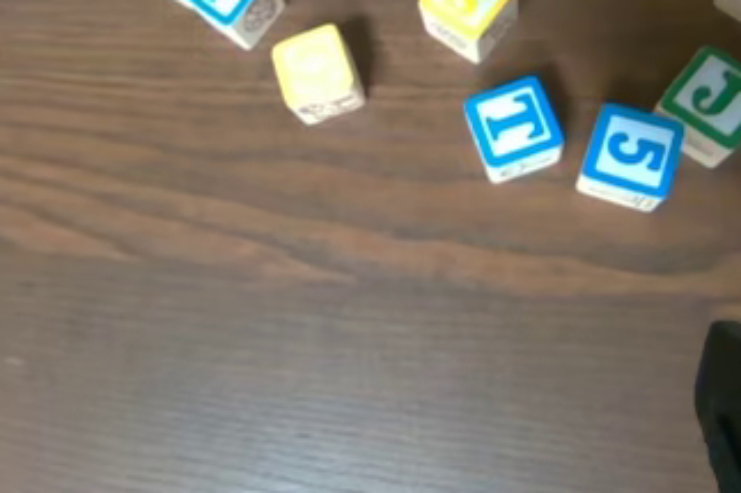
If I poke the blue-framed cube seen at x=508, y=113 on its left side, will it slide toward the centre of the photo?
No.

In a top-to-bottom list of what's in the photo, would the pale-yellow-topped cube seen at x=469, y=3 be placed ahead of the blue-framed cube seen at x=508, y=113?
Yes.

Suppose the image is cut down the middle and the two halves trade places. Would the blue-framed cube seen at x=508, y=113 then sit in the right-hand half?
No.

